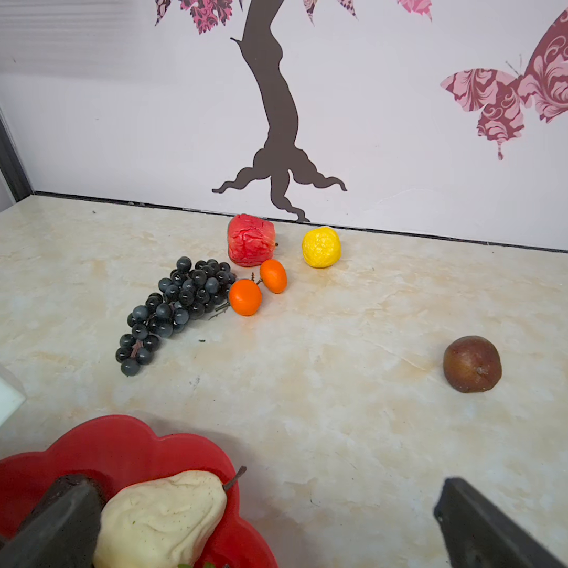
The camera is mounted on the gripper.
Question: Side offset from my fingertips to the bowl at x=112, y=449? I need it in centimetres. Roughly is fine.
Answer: left 13

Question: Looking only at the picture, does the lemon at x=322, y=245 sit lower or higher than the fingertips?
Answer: higher

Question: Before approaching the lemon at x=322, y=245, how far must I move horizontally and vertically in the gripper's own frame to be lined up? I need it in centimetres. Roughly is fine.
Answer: right 7, down 7

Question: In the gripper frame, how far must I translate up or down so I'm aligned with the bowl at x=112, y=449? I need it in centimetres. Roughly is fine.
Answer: down 14

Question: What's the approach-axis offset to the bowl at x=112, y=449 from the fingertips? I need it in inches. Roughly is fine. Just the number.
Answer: 6

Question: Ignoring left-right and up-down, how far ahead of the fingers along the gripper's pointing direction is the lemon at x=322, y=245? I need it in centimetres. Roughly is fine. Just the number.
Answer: 41

